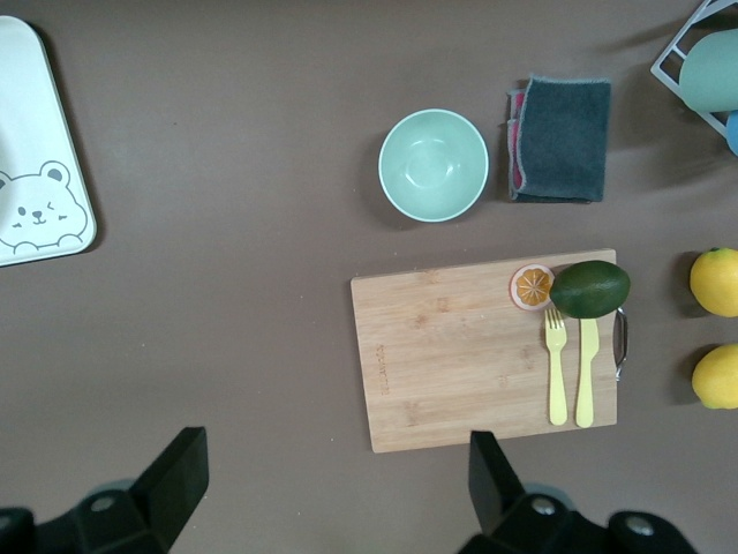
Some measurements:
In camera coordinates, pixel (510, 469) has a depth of 12 cm.
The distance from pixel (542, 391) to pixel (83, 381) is 60 cm.
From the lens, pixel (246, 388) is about 59 cm away.
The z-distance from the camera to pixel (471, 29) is 51 cm.
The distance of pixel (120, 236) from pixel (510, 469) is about 56 cm.
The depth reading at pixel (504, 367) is 57 cm.
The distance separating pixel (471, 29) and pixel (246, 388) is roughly 52 cm.
